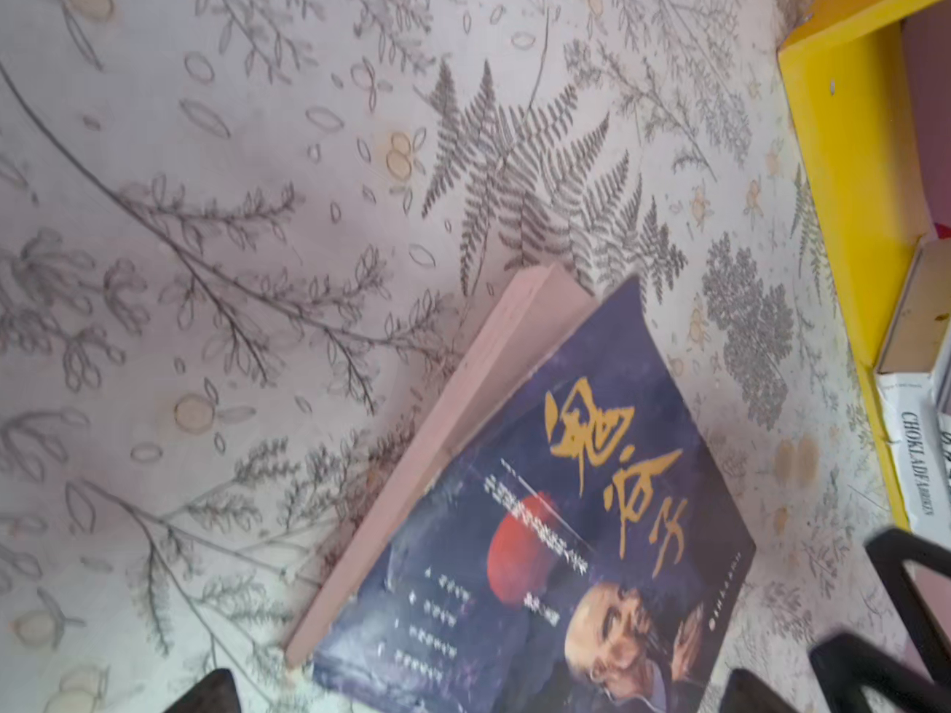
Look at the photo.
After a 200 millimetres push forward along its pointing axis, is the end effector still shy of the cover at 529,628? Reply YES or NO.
NO
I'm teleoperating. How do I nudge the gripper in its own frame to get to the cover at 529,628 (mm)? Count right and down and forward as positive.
(+19, +61, +69)
